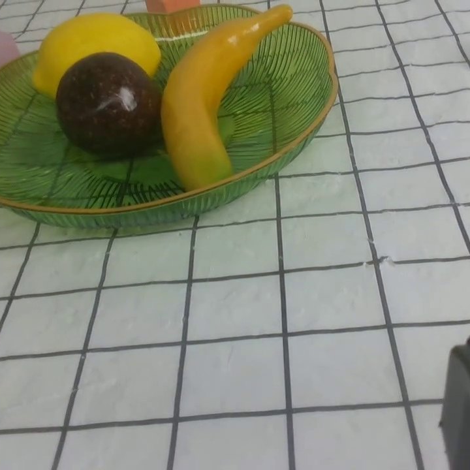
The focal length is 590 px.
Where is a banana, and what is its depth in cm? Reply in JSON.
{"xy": [204, 72], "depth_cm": 35.4}
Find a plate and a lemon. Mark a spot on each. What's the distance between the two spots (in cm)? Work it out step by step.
Plate: at (10, 152), depth: about 41.2 cm
Lemon: at (91, 33), depth: about 39.6 cm
Gap in the image plane: about 9.8 cm
Depth gap = 41.2 - 39.6 = 1.6 cm
Straight-line distance = sqrt(gap in the image plane^2 + depth gap^2) = sqrt(9.8^2 + 1.6^2) = 9.9 cm
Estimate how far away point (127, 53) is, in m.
0.401
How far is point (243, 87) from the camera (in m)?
0.455
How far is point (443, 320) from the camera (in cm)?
27.2
